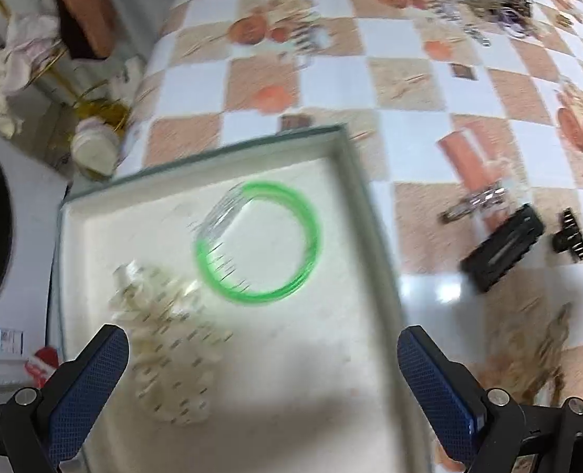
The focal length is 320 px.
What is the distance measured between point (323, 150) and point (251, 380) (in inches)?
6.16

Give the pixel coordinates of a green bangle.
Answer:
[258, 240]

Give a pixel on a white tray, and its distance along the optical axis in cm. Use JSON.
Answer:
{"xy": [301, 426], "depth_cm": 17.2}

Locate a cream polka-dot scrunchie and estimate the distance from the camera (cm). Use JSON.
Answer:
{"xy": [167, 348], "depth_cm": 17.0}

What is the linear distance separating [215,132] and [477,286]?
22.3 centimetres

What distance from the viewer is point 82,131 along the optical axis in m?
0.654

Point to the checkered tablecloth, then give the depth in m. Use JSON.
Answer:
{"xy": [416, 50], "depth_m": 0.257}

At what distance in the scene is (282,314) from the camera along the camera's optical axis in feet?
0.629

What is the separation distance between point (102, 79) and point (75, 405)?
1.089 m

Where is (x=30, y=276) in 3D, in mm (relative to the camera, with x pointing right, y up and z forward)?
(-718, -115, 681)

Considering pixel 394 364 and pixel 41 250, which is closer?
pixel 394 364

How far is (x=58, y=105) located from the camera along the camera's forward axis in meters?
0.990

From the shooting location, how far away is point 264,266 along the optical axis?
201 millimetres

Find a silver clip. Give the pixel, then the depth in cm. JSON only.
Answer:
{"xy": [471, 203], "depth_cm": 21.0}

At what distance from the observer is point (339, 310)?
192 mm

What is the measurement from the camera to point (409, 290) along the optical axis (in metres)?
0.197

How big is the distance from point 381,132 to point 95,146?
73.0 centimetres

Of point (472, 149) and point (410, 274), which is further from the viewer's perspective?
point (472, 149)

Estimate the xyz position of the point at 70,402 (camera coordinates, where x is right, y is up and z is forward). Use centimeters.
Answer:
(-5.4, -4.2, 5.9)

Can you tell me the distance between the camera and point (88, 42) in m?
0.496

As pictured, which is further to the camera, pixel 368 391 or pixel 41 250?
pixel 41 250

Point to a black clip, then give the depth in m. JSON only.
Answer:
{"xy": [502, 246], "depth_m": 0.196}

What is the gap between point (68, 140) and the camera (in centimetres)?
95.2
